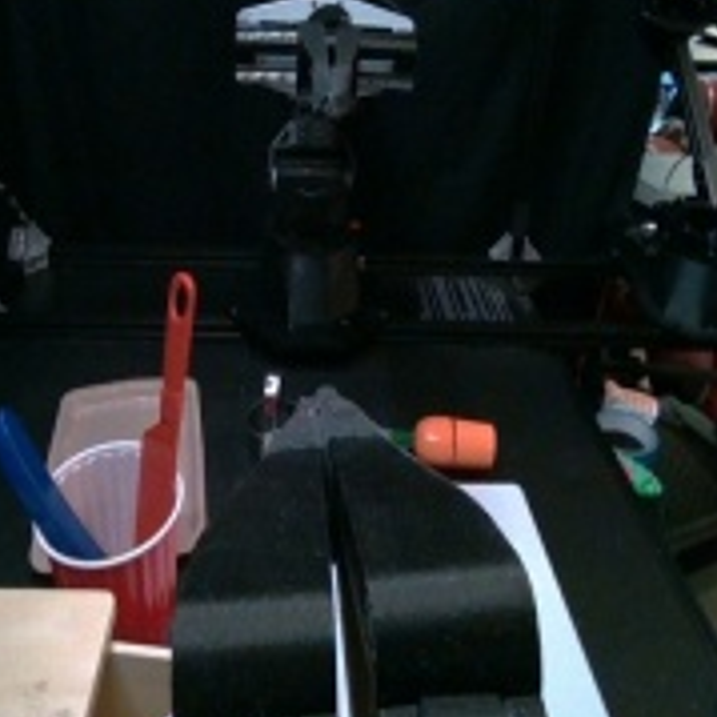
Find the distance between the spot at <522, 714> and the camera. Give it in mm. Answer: 72mm
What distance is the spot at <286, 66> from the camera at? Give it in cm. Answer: 49.0cm
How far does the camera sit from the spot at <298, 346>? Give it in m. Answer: 0.665m
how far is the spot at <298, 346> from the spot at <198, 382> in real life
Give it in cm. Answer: 11.0cm
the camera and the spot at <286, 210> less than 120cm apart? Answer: Yes
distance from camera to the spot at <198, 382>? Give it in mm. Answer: 635mm
